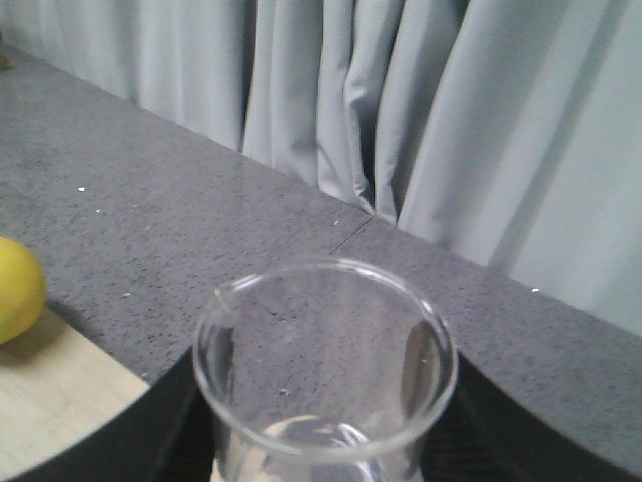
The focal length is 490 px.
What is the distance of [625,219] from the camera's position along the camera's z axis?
0.44m

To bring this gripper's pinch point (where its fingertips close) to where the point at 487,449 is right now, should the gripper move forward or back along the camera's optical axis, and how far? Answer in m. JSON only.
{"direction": "back", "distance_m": 0.047}

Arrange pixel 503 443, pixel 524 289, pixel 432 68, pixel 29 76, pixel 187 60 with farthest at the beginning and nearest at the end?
1. pixel 29 76
2. pixel 187 60
3. pixel 524 289
4. pixel 432 68
5. pixel 503 443

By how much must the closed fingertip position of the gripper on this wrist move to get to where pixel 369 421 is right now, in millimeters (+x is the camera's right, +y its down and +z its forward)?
(11, 19, 13)

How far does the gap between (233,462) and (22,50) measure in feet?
2.96

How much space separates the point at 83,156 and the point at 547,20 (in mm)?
497

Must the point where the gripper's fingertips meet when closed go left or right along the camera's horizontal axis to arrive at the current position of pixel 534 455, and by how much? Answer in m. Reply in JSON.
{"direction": "right", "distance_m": 0.027}

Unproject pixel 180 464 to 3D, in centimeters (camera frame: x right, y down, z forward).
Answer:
(-2.3, 3.7, 7.8)

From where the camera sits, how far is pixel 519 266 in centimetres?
53.0

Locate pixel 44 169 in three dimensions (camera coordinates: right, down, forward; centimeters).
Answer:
(-30.0, -6.5, 53.1)

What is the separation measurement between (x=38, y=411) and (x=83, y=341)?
53mm

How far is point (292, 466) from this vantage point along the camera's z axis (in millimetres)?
75

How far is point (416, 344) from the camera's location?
0.11 m

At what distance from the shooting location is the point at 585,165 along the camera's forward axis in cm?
46.2

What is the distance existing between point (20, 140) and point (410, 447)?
627 mm

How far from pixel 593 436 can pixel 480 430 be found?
0.36 meters

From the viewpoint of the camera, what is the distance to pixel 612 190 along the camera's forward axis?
451mm

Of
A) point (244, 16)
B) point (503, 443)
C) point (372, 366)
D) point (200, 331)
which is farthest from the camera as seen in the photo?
point (244, 16)

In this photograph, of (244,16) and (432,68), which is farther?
(244,16)

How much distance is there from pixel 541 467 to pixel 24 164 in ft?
1.95

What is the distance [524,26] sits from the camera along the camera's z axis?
422 mm

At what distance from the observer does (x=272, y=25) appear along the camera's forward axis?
1.710 feet

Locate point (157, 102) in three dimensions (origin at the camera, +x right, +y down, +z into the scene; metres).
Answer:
(-0.234, -0.179, 0.693)

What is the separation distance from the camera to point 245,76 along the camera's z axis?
612mm

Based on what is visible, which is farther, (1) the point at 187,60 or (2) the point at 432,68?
(1) the point at 187,60

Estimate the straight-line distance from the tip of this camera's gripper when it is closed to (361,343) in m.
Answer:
0.01

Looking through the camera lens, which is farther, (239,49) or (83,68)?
(83,68)
